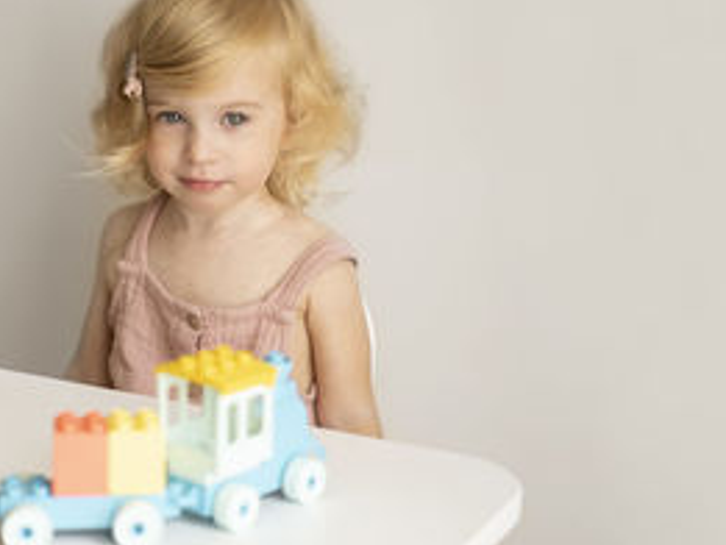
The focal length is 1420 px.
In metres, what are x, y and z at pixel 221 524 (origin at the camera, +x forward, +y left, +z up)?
(0.80, 0.08, -0.14)

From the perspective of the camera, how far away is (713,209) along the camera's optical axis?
1.10 meters

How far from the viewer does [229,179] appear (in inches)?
44.3

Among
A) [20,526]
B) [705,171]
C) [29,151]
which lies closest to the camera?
[20,526]

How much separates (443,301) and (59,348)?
0.45 metres

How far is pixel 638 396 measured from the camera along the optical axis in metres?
1.17

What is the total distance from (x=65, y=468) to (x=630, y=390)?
1.82ft

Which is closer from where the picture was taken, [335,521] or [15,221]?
[335,521]

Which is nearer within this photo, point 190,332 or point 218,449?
point 218,449

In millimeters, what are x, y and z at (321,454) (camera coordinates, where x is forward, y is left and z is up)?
(875, 25, -111)

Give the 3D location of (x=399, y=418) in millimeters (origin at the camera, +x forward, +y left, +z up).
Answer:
(1294, -33, -132)

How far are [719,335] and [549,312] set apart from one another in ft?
0.49

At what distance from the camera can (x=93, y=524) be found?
782mm

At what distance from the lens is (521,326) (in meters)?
1.22

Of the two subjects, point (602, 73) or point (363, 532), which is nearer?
point (363, 532)

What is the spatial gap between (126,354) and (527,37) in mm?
428

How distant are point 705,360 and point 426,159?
0.94ft

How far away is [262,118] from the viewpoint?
112cm

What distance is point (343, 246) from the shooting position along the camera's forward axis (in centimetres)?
117

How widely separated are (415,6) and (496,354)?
31 cm

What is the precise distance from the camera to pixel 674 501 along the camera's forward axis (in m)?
1.18

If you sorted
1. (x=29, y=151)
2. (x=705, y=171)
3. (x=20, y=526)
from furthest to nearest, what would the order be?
1. (x=29, y=151)
2. (x=705, y=171)
3. (x=20, y=526)

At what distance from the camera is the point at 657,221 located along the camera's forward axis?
1125 millimetres
